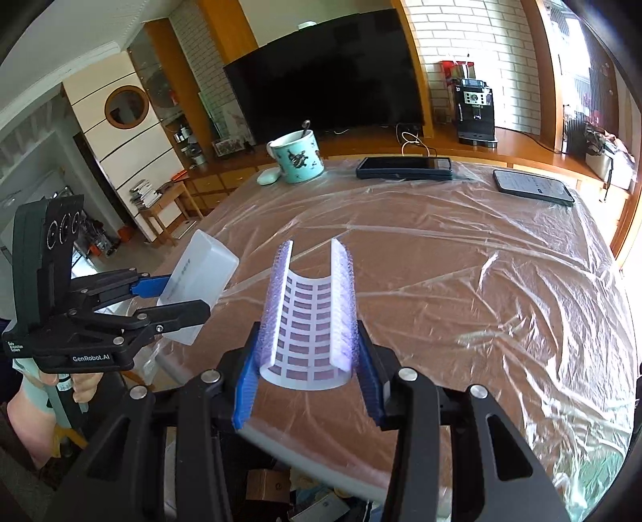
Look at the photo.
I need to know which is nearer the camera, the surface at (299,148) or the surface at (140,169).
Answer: The surface at (299,148) is the nearer one.
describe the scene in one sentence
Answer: A gripper with blue-padded fingers holds a curved, perforated white and lilac plastic piece over a table covered in clear plastic, with a second gripper at left and a TV and coffee machine in the background.
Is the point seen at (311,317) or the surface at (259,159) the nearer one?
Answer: The nearer one is the point seen at (311,317).
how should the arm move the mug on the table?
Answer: Keep it upright, move slowly.
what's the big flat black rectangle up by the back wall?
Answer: It's a TV that looks switched off.
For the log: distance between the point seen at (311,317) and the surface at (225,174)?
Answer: approx 2.07 meters
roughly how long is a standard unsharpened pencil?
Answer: It's about 19 cm long.
